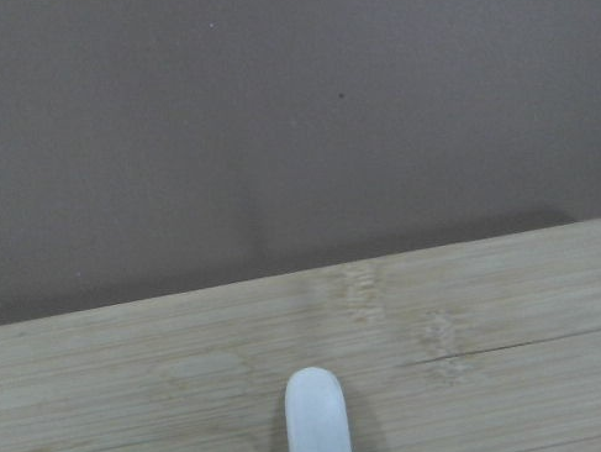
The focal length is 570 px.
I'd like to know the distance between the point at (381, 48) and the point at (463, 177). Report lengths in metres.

0.055 m

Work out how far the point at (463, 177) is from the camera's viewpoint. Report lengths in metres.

0.202 m

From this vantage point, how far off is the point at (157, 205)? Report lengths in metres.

0.198 m

